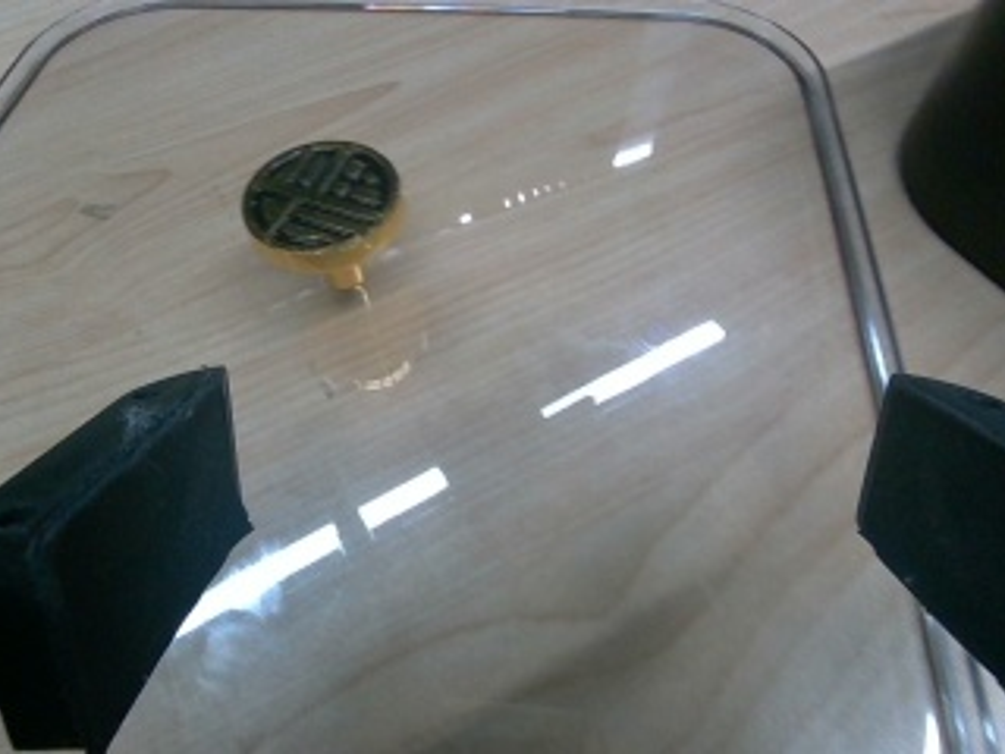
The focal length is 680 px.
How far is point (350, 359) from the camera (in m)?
0.16
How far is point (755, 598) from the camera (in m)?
0.13
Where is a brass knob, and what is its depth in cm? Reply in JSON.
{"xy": [321, 205], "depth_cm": 13.8}
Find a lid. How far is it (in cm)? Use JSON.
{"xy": [554, 567], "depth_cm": 13.3}
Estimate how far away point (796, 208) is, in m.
0.18
